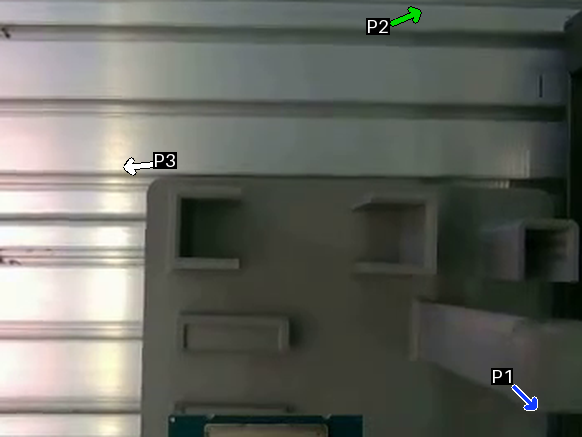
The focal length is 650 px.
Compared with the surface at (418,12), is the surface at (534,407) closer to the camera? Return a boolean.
true

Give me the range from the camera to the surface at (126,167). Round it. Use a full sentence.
Measured from the camera, the surface at (126,167) is 13 inches away.

